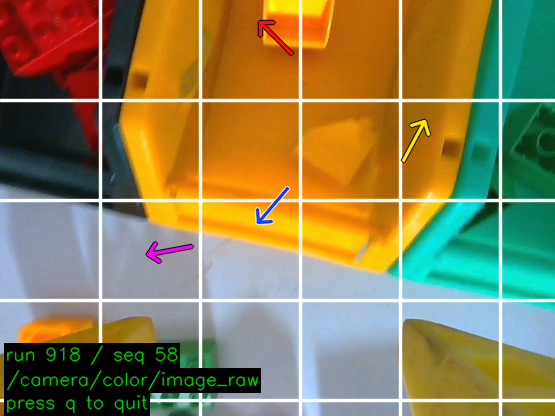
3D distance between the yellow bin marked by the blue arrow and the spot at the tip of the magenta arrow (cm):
8.2
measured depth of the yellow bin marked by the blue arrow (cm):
16.7
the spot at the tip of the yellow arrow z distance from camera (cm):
14.0
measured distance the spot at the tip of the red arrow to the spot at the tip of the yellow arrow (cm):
11.1
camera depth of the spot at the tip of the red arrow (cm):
19.6
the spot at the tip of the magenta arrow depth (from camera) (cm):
20.9
